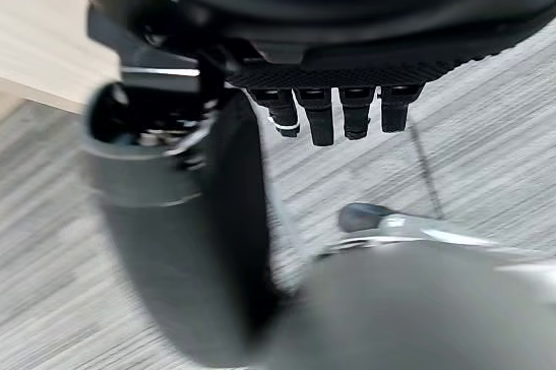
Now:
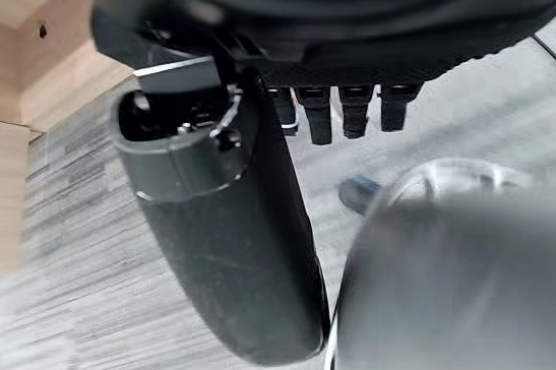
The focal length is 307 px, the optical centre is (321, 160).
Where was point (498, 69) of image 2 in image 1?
hidden
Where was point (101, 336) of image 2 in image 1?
out of view
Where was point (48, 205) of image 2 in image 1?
out of view
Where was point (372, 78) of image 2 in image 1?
on the gripper
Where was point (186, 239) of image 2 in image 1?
on the gripper
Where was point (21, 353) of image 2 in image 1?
out of view
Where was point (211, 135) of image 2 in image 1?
moved
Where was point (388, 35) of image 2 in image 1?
on the gripper
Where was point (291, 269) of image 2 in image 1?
on the gripper
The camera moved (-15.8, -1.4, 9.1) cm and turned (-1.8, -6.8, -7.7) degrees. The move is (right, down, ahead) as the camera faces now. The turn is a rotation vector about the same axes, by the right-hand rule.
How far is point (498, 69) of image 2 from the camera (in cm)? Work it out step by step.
In image 1: hidden, so can't triangulate
Estimated depth ≈ 51.5 cm
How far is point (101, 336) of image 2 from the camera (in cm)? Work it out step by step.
In image 1: out of view, so can't triangulate
Estimated depth ≈ 73.2 cm
